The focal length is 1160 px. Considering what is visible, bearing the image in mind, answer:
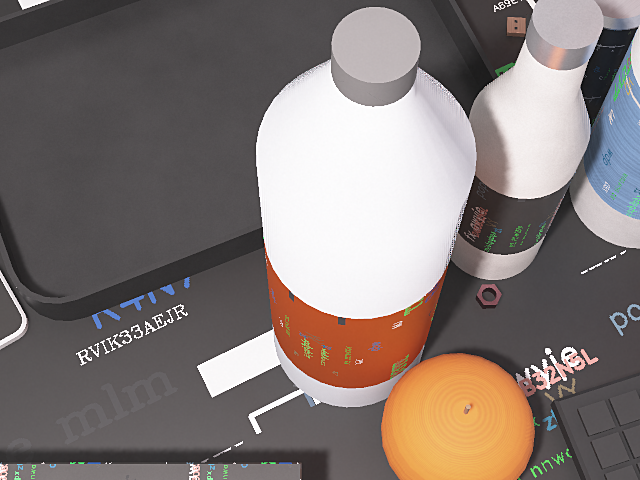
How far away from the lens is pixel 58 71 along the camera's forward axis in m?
0.74

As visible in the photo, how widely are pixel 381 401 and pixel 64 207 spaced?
224mm

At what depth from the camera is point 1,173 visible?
713mm

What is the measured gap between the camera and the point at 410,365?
0.63 m

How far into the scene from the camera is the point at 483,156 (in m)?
0.57

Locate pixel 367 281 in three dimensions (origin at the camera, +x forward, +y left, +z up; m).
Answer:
(0.475, -0.019, -0.017)

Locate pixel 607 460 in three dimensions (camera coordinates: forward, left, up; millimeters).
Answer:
(633, -157, -120)

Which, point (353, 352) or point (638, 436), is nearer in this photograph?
point (353, 352)

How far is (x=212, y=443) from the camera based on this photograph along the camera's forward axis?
0.65m

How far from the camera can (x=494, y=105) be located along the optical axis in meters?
0.55

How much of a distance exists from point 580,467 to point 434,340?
108 mm

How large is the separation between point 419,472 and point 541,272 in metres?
0.16

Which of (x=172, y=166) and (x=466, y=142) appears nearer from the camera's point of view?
(x=466, y=142)

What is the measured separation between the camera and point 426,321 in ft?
1.89

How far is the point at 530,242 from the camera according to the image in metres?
0.65

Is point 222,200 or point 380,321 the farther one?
point 222,200

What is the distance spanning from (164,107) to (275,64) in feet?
0.25
